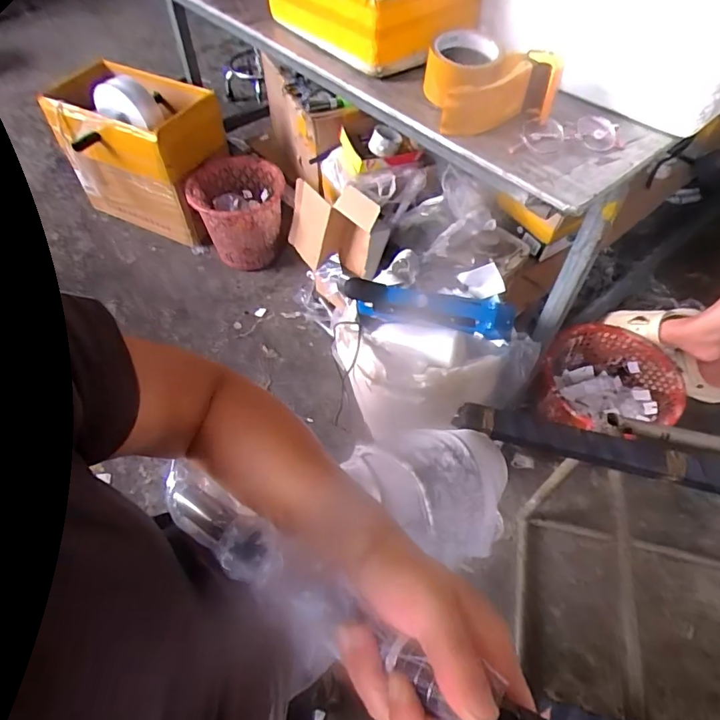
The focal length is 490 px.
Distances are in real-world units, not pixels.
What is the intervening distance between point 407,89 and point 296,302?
865mm

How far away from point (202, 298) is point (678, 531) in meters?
1.375

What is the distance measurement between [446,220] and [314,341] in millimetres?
501

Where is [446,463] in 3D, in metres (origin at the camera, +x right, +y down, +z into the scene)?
(0.100, 0.119, 0.562)

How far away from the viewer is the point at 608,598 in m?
1.015

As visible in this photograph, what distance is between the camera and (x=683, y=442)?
700 millimetres

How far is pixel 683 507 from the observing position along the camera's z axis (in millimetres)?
1173

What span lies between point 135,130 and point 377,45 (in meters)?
0.942

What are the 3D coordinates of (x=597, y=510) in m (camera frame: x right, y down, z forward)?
(0.549, 0.348, 1.129)

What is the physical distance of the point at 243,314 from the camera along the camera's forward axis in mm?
1450

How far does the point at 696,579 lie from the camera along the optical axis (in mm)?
1041

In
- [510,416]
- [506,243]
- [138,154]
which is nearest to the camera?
[510,416]

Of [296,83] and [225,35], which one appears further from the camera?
[225,35]

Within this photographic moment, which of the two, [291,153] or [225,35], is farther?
[225,35]

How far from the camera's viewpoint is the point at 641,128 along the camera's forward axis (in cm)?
62.2

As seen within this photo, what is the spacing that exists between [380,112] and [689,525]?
45.25 inches

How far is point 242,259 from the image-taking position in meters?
1.504

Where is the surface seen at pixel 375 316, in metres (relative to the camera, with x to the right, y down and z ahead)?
(0.030, -0.085, 0.961)

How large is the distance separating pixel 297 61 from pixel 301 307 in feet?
2.583

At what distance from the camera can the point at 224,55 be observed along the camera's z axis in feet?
7.798

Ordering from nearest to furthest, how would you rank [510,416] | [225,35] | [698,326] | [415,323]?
[510,416], [415,323], [698,326], [225,35]

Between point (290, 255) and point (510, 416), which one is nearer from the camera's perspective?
point (510, 416)

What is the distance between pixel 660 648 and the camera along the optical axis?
1007mm
